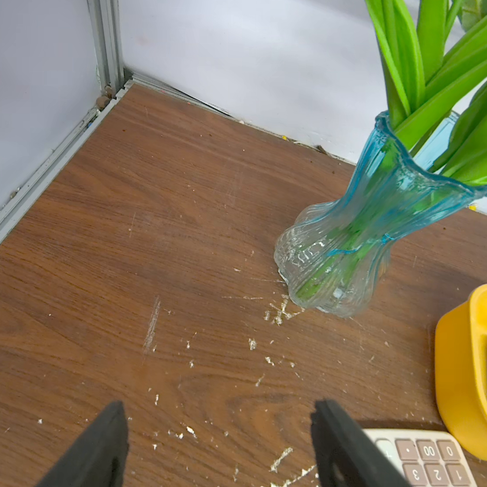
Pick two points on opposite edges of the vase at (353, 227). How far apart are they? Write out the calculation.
Real span ~ 18.3 cm
Edges: (288, 287), (448, 142)
Apparent span = sqrt((448 - 288)**2 + (287 - 142)**2) = 216 px
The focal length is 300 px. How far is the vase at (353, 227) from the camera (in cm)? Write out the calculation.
Depth = focal length * real span / apparent span = 300 * 18.3 / 216 = 25.4 cm
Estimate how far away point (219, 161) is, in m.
0.427
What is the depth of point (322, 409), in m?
0.090
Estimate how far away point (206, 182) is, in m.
0.404
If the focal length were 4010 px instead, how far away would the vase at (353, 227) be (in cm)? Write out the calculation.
Depth = focal length * real span / apparent span = 4010 * 18.3 / 216 = 339.7 cm
